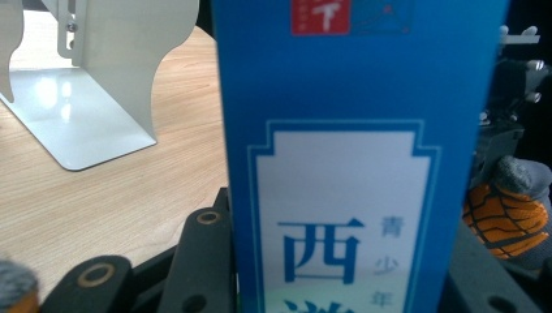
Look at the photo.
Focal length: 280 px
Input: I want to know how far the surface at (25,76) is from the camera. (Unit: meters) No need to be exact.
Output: roughly 0.27 meters
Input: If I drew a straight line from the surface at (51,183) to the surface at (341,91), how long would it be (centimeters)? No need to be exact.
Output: roughly 25 centimeters
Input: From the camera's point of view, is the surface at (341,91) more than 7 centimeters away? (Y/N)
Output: N
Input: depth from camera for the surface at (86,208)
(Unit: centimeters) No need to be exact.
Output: roughly 22 centimeters
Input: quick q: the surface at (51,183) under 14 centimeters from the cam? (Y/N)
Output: N
